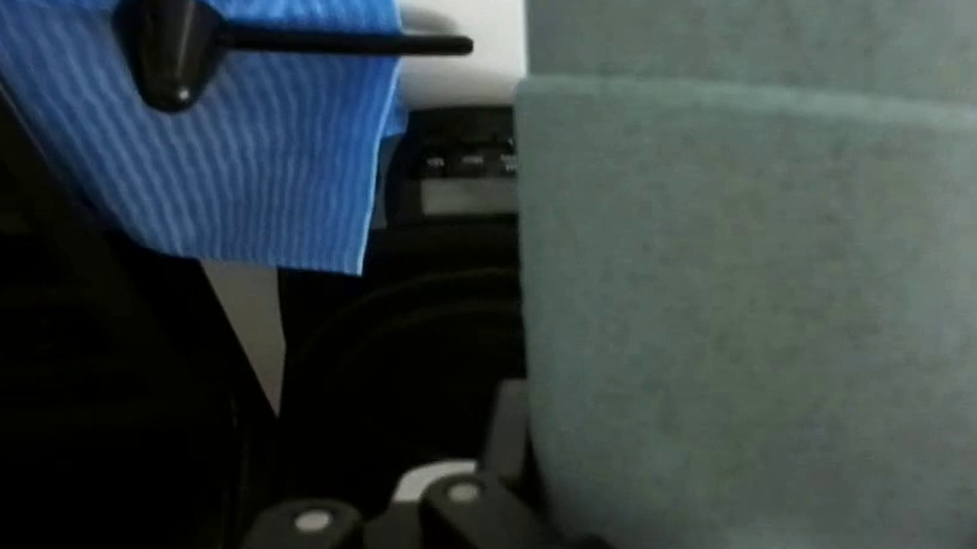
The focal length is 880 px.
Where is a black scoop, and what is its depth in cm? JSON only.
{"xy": [171, 53], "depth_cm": 26.7}
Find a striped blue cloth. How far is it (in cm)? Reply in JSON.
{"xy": [201, 175], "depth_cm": 32.4}
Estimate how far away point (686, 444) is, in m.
0.109
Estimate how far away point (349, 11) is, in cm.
28.8
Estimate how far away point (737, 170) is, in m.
0.093
